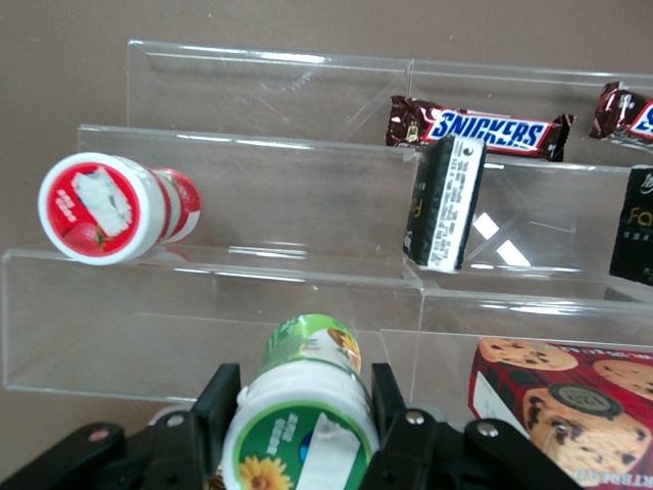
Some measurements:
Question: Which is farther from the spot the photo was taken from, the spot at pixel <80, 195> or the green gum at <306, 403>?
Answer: spot at pixel <80, 195>

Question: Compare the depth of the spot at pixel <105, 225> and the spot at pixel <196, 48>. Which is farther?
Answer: spot at pixel <196, 48>

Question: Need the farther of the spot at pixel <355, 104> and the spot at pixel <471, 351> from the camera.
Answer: spot at pixel <355, 104>

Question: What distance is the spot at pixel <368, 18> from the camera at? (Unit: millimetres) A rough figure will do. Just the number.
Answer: 340

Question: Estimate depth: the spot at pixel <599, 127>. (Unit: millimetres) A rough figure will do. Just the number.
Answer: 321

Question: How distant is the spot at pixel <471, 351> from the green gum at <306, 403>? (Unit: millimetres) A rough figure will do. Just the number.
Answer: 129

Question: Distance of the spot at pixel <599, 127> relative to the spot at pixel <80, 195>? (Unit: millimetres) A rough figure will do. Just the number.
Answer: 374

